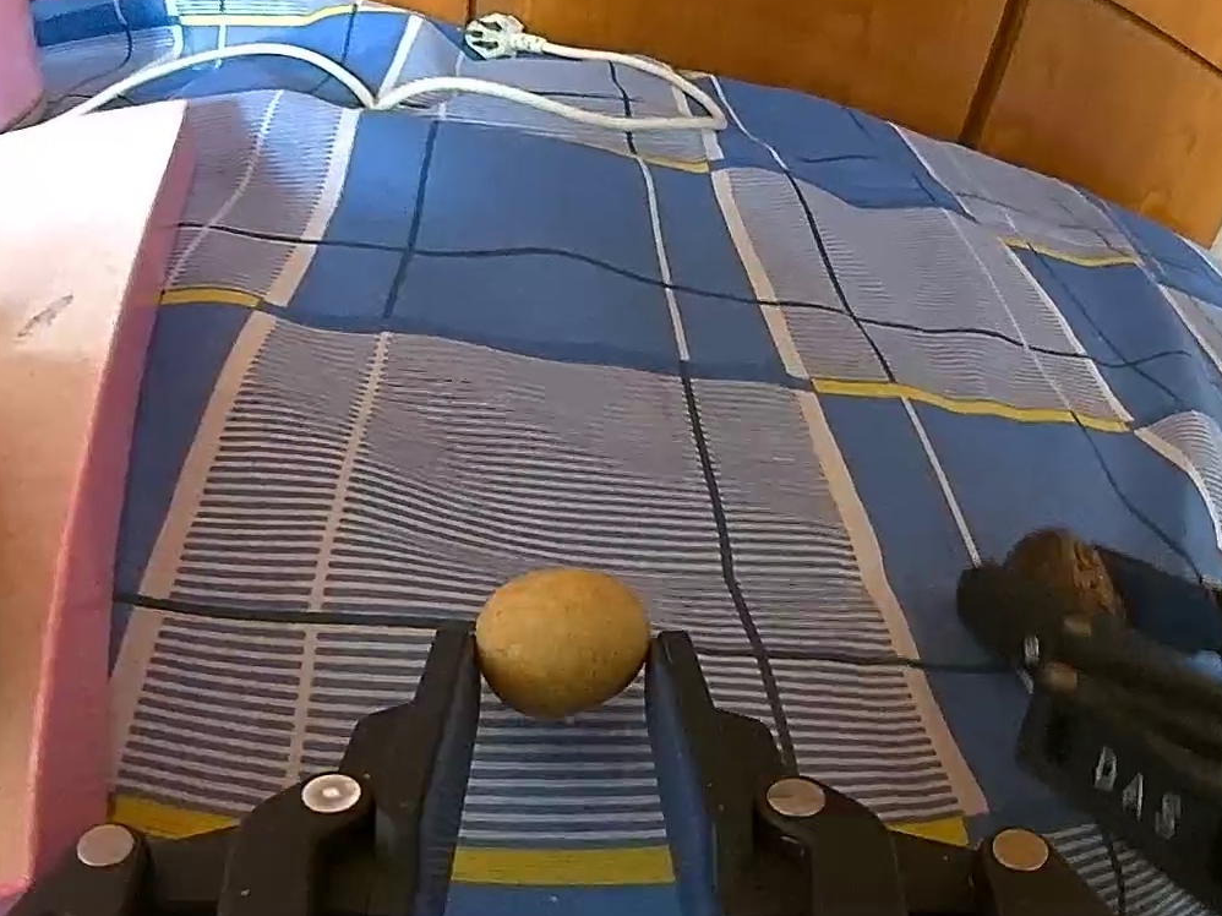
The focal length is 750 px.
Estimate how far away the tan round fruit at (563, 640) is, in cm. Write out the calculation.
Actual size ~ 2.3 cm
Endpoints: (543, 569), (583, 712)
Apparent size = sqrt((583 - 543)**2 + (712 - 569)**2) = 148 px
Distance from the camera = focal length * actual size / apparent size = 750 * 2.3 / 148 = 11.7 cm
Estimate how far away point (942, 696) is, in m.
0.15
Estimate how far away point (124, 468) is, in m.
0.16
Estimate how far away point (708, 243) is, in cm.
29.2
